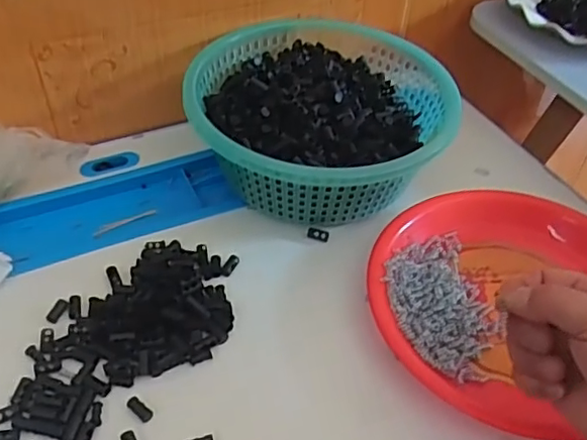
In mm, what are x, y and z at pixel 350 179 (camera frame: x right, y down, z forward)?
(45, -33, 485)

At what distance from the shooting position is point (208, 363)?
0.444 metres

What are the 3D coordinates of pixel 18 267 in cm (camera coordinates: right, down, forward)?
(-23.0, 4.0, 50.8)

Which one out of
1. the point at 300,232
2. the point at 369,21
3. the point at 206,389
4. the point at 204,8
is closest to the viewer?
the point at 206,389

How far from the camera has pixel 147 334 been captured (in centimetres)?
44.2

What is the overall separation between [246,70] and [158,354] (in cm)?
31.0

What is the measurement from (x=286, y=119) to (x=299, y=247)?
11.4 centimetres

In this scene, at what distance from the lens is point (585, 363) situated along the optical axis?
332 millimetres

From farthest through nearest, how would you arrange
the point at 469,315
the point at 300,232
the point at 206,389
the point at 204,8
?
1. the point at 204,8
2. the point at 300,232
3. the point at 469,315
4. the point at 206,389

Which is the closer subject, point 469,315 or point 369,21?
point 469,315

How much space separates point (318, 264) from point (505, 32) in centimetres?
40.0

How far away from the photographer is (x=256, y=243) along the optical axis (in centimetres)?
53.1

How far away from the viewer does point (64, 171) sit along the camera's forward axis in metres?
0.580

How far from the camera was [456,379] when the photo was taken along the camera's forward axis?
432mm

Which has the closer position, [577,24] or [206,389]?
[206,389]

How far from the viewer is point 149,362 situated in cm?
43.1

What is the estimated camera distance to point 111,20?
0.574 m

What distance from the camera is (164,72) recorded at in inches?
24.68

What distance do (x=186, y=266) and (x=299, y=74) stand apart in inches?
8.86

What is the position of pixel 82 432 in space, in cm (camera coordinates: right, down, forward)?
(-13.9, 14.0, 39.8)

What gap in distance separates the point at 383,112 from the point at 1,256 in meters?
0.368

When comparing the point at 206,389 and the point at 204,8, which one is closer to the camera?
the point at 206,389

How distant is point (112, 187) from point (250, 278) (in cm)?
19.7
